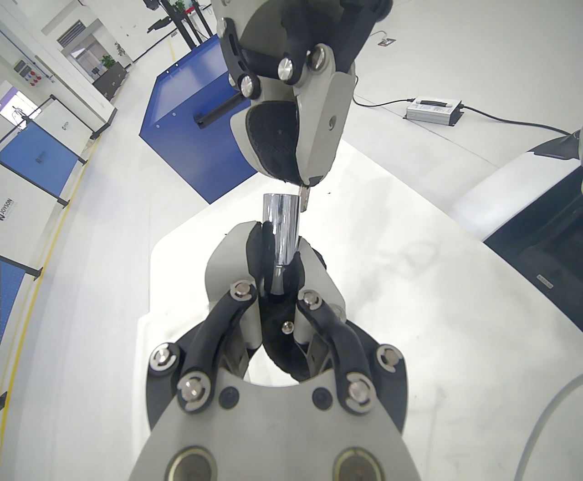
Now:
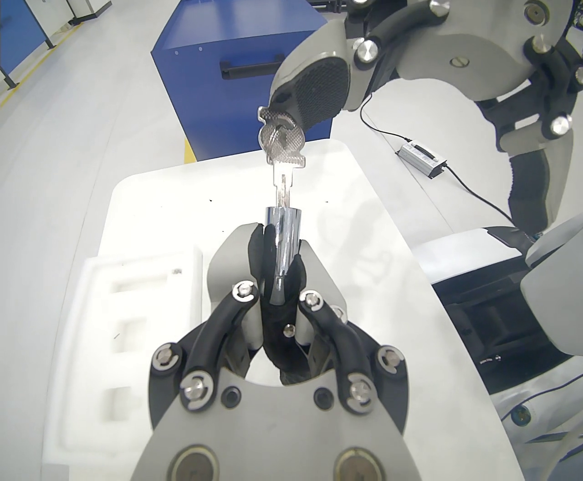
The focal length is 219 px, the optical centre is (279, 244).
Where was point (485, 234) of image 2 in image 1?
[533, 157]
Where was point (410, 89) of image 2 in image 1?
[394, 53]
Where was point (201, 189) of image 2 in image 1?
[216, 227]
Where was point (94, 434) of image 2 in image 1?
hidden
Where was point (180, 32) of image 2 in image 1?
[161, 107]
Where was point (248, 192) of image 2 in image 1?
[255, 214]
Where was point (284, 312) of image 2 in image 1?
moved
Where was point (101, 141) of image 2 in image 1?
[145, 221]
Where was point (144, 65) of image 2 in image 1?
hidden
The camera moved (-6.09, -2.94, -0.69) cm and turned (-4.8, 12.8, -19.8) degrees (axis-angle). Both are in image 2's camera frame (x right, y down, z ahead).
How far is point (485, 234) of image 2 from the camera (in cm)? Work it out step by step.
In image 1: (533, 157)
Lens distortion: too large to triangulate
Depth by eye ≈ 71.4 cm
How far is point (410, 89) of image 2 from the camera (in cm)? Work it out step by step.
In image 1: (394, 53)
Lens distortion: too large to triangulate
Depth by eye ≈ 182.7 cm
